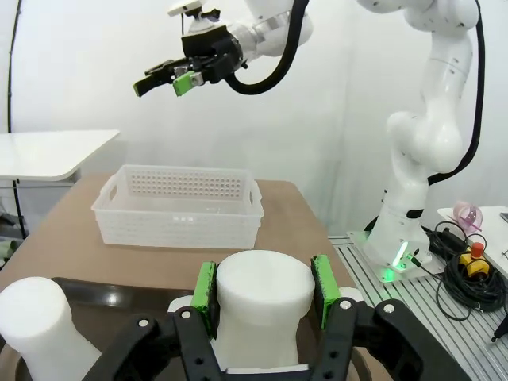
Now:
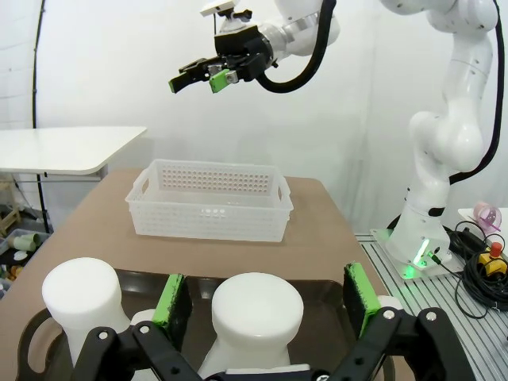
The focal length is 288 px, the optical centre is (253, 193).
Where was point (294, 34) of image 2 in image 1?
[264, 34]
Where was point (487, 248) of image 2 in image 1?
[468, 248]
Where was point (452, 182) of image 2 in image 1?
[430, 183]
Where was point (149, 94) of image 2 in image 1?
[123, 97]
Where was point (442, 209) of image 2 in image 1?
[421, 211]
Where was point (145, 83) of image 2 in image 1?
[119, 86]
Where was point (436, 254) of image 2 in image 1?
[415, 256]
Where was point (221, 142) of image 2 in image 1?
[195, 145]
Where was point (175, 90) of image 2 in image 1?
[139, 94]
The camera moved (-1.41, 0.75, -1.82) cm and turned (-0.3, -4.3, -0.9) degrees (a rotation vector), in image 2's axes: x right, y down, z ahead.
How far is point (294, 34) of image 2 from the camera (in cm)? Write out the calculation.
Match in image 1: (264, 34)
Lens distortion: too large to triangulate
Estimated depth ≈ 47.1 cm
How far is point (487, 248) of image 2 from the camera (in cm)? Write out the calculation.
Match in image 1: (468, 248)
Lens distortion: too large to triangulate
Estimated depth ≈ 66.7 cm
